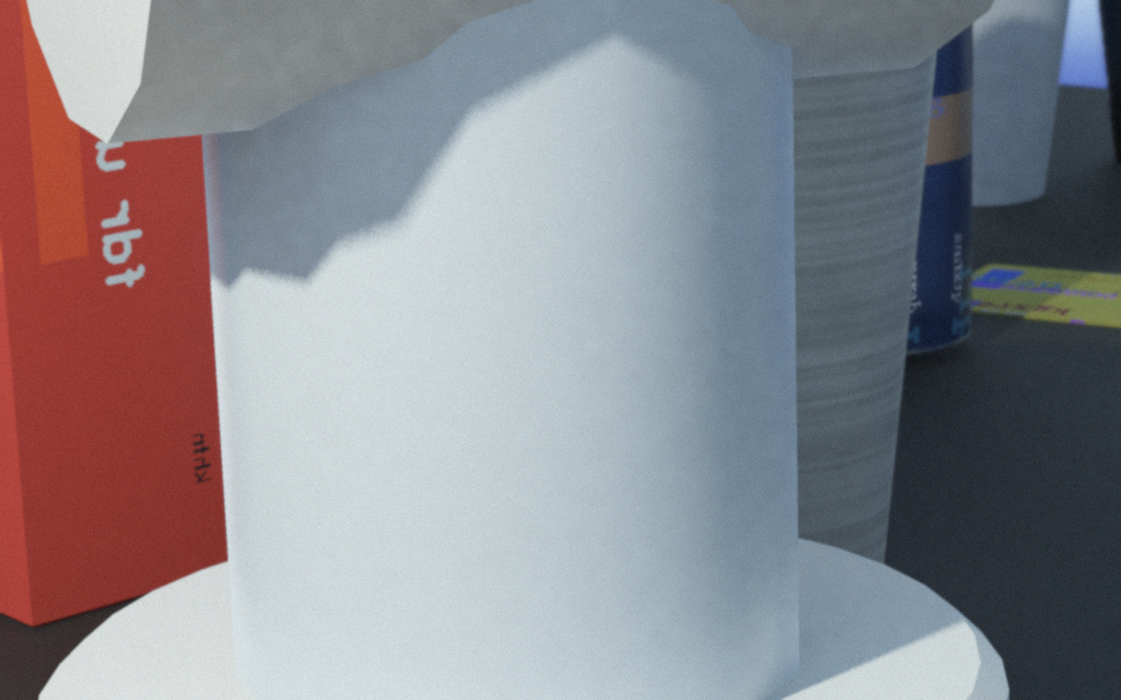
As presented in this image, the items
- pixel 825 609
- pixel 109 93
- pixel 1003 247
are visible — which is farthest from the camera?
pixel 1003 247

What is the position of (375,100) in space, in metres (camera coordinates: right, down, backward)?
(-0.023, -0.031, -0.356)

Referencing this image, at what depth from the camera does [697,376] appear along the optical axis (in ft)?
1.217

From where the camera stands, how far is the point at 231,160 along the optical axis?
1.232ft

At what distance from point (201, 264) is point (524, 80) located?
204 millimetres

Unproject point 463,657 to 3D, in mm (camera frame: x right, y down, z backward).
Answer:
(-13, 40, -372)

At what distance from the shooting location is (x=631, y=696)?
0.375m

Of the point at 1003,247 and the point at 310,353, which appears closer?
the point at 310,353

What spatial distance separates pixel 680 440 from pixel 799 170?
0.456 feet

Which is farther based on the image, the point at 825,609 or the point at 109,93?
the point at 825,609

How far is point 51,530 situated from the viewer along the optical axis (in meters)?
0.532

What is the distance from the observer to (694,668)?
380mm

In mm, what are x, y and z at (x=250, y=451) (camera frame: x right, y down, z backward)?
(-42, 14, -385)

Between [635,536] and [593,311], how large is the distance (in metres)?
0.031

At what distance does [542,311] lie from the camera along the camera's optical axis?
1.182 feet

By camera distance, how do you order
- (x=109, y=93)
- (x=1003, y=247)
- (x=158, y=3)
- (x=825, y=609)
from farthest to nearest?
(x=1003, y=247) → (x=825, y=609) → (x=109, y=93) → (x=158, y=3)

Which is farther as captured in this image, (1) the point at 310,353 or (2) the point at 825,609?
(2) the point at 825,609

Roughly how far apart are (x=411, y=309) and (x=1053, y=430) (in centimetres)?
31.0

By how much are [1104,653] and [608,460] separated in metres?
0.169

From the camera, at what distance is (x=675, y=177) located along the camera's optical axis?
0.363 m

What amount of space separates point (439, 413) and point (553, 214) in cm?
3.0

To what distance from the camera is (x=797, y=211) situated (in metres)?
0.503

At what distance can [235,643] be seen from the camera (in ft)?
1.332
